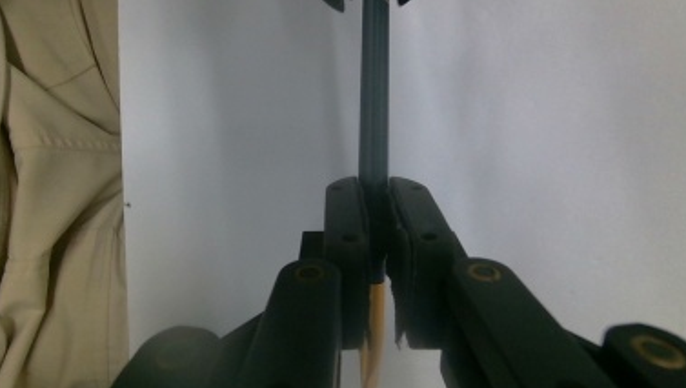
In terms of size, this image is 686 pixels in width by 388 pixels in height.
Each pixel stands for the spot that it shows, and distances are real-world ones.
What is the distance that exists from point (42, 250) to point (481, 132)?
0.855ft

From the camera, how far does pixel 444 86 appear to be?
16.1cm

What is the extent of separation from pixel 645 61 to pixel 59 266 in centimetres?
34.2

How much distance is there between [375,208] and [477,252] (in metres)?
0.080

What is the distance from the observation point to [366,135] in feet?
0.301

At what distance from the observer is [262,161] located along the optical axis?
166mm

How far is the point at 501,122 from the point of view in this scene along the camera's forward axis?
15.8 centimetres

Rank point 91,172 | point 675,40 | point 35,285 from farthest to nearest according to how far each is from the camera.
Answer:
point 91,172
point 35,285
point 675,40

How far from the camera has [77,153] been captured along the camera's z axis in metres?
0.260

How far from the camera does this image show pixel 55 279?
26.0 cm

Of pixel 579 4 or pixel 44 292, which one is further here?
pixel 44 292

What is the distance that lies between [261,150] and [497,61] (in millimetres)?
104

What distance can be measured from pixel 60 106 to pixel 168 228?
161mm

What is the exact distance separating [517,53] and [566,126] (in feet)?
0.115

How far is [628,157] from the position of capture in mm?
153

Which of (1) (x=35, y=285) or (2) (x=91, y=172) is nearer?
(1) (x=35, y=285)

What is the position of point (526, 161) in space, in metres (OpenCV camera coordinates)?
(0.073, -0.013, 0.156)

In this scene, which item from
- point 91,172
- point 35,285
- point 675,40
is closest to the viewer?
point 675,40

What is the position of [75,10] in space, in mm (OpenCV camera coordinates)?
(-174, -120, 252)

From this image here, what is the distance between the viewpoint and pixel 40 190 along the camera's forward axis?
0.243 meters

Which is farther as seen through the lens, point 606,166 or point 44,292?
point 44,292

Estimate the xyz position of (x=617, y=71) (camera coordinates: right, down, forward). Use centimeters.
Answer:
(10.8, -4.8, 15.5)

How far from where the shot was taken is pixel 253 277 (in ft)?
0.537
